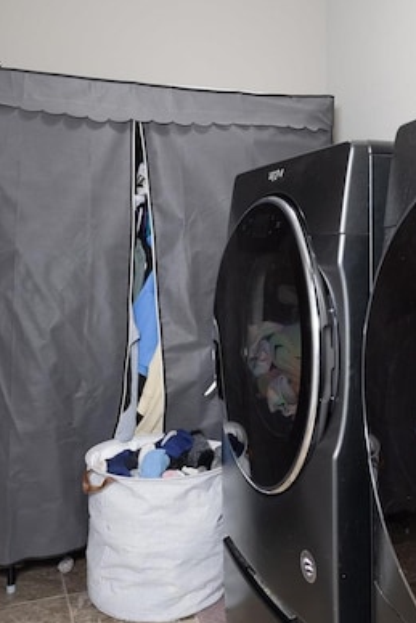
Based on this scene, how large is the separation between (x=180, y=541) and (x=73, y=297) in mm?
872

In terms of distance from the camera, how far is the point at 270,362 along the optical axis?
64.2 inches

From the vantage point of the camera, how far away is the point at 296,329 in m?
1.50

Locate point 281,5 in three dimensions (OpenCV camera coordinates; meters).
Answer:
(0.32, -1.33, 3.04)

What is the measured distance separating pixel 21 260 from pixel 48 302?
0.17 metres

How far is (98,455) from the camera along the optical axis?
8.18 ft

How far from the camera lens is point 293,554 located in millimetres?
1566

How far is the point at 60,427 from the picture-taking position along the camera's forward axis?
2572 mm

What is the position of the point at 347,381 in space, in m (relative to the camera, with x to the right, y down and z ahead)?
(0.26, 0.13, 1.36)

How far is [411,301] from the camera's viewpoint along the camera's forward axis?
1.07 metres

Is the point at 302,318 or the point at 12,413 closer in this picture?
the point at 302,318

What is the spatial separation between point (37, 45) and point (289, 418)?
195 centimetres

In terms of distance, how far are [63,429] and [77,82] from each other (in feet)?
3.86

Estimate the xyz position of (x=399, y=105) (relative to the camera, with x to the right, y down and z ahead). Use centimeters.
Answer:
(69, -74, 251)

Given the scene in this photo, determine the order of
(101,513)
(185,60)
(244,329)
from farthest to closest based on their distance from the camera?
(185,60)
(101,513)
(244,329)

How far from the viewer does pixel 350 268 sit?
137 centimetres

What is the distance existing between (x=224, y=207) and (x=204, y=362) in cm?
56

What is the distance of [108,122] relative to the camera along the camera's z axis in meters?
2.53

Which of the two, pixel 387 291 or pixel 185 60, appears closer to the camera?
pixel 387 291

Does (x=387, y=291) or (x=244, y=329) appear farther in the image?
(x=244, y=329)

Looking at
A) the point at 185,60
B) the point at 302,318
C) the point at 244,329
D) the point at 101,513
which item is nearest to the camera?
the point at 302,318

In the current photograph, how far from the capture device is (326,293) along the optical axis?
4.58 feet

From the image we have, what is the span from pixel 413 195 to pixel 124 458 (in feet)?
5.24
